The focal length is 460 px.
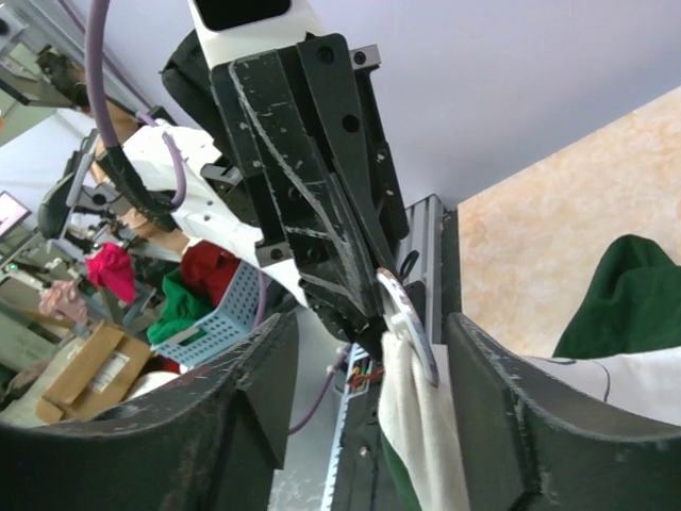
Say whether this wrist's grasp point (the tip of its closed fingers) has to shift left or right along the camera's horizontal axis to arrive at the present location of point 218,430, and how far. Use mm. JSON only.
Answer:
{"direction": "left", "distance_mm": 30}

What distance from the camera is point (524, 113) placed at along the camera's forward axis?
0.657 m

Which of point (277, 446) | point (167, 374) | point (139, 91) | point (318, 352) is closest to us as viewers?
point (277, 446)

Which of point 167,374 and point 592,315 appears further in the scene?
point 167,374

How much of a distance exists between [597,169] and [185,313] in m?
0.693

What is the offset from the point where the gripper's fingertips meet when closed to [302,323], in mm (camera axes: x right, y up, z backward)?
(-70, -89, -616)

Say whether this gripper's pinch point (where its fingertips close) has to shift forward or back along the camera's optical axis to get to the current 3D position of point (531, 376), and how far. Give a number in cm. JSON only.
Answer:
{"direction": "back", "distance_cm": 5.9}

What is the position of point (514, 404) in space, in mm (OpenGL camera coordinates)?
(30, -26, -77)

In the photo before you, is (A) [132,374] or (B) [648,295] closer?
(B) [648,295]

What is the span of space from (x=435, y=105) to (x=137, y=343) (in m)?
1.212

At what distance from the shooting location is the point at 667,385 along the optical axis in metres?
0.287

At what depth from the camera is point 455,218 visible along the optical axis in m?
0.704

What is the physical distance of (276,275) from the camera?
0.500 m

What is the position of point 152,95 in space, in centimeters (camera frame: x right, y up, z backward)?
(-29.5, 25.3, -75.5)

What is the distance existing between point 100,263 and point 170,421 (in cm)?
295.1

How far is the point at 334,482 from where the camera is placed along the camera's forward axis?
479 mm

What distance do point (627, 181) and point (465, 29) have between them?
0.292 m

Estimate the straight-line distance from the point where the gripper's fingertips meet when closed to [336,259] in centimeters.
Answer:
5.6

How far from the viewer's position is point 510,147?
0.694m

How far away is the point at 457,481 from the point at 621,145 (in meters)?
0.551

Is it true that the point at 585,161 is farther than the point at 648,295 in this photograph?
Yes

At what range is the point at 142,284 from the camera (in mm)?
3042

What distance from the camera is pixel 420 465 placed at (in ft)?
0.451

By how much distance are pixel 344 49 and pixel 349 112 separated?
0.096ft

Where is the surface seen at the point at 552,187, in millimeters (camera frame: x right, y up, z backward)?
(275, 88, -573)

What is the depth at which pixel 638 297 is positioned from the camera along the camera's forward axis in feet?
1.201

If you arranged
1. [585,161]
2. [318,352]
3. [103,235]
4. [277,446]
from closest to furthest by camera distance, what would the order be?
[277,446]
[585,161]
[318,352]
[103,235]
